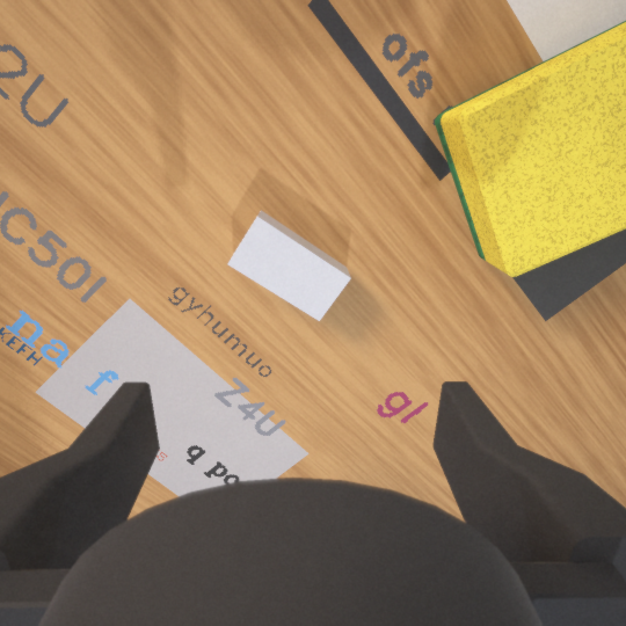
Q: Could you tell me the side and height adjustment to line the gripper up with the sponge at (595, 136)? Report lengths in cm. Roughly is fine.
A: right: 9 centimeters, up: 7 centimeters
Q: Does the surface at (53, 347) lie left or right of the jaws?
A: left
Q: Relative to my gripper, is the surface at (11, 361) on the left or the right?
A: left
